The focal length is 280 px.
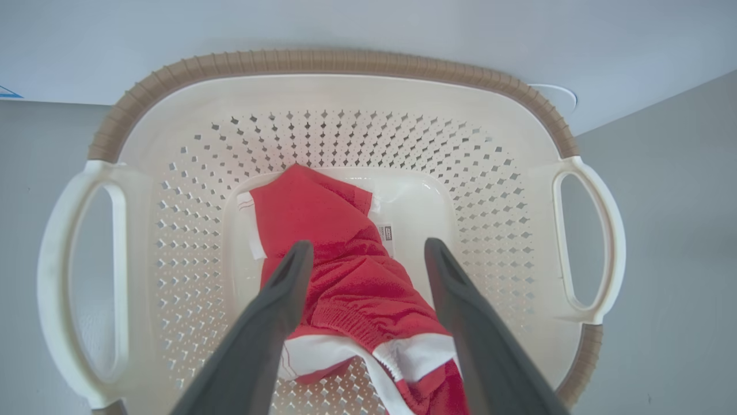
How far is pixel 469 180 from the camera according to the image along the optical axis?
242mm

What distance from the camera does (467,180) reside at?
0.244 metres

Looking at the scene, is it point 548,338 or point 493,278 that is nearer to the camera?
point 548,338

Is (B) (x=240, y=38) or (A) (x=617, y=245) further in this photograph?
(B) (x=240, y=38)

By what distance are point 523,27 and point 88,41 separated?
0.278 m

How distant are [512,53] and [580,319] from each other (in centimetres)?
17.8

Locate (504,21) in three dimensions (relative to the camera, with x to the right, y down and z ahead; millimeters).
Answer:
(80, -120, 161)

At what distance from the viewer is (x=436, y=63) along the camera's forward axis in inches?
7.35

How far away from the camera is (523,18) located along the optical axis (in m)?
0.159

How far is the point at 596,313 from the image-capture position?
0.152 meters

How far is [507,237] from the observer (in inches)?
8.42

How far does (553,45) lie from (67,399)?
48.9 centimetres

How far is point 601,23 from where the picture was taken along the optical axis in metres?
0.159

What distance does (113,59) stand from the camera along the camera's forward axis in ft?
0.614

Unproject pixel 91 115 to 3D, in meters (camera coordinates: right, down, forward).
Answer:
(-0.270, -0.106, 0.258)

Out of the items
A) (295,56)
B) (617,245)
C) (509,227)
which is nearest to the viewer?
(617,245)

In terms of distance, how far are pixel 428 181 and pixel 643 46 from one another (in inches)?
7.13

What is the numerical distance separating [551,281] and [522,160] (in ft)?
0.280

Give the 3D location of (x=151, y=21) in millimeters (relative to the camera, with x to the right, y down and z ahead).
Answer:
(-129, -120, 157)

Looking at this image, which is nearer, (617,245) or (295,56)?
(617,245)

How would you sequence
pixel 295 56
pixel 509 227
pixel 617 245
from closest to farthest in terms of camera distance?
pixel 617 245 < pixel 295 56 < pixel 509 227

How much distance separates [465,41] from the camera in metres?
0.178
